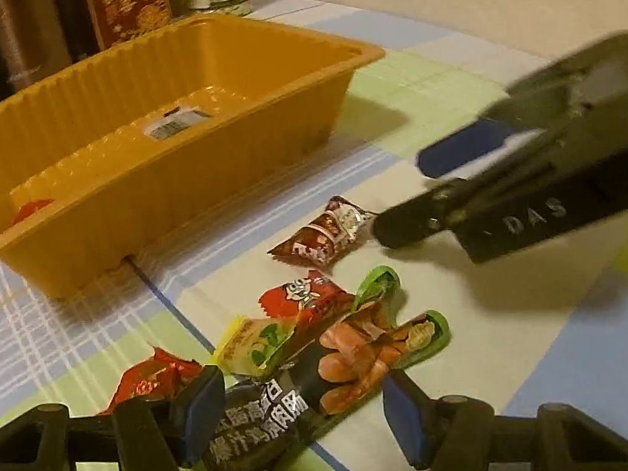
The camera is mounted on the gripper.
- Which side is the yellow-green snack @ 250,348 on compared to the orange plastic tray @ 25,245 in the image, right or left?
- right
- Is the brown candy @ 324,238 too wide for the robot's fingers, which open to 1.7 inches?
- no
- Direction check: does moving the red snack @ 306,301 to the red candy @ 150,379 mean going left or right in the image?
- left
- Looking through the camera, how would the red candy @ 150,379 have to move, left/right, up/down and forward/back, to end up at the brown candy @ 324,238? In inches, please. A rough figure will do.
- right: 3 inches, up: 2 inches, forward: 2 inches
